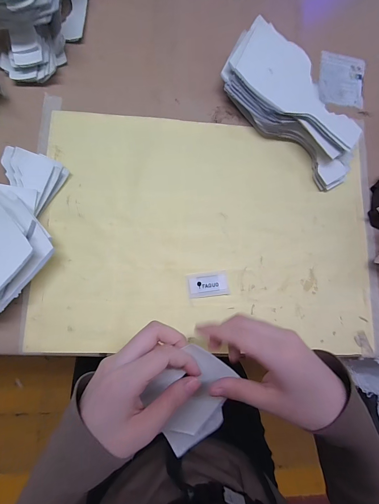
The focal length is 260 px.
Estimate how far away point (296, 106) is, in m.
0.344
